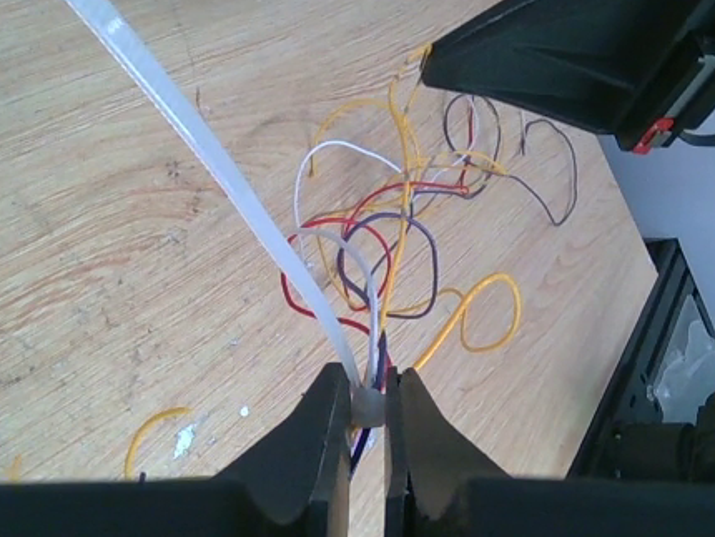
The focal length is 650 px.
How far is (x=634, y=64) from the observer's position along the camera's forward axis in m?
0.25

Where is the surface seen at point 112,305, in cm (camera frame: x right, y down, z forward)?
(-10.9, 1.6, 29.0)

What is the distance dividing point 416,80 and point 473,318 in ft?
0.58

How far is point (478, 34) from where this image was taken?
24.9cm

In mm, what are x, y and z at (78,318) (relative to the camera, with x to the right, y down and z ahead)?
(-119, 22, 278)

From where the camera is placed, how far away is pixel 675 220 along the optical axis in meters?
0.75

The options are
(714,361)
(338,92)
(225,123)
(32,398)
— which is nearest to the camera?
(32,398)

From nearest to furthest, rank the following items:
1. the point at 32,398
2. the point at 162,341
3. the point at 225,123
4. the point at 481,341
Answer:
the point at 32,398 → the point at 162,341 → the point at 225,123 → the point at 481,341

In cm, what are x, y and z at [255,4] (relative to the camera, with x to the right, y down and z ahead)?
(-5.9, -15.2, 38.5)

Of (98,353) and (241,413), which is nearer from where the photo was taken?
(98,353)

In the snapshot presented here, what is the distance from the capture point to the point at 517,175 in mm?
547

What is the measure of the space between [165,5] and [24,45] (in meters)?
0.08

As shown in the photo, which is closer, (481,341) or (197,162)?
(197,162)

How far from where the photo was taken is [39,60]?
0.29 meters

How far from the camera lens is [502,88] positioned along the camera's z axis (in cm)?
26.2

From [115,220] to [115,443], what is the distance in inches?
3.93

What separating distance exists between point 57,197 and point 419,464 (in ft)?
0.81

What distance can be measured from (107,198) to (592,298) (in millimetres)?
448

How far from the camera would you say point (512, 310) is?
0.50m

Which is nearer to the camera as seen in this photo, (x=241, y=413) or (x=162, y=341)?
(x=162, y=341)

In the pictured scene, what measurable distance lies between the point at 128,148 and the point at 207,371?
4.41 inches

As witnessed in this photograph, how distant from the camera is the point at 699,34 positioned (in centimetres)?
23.0

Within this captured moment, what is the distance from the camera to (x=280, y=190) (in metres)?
0.37
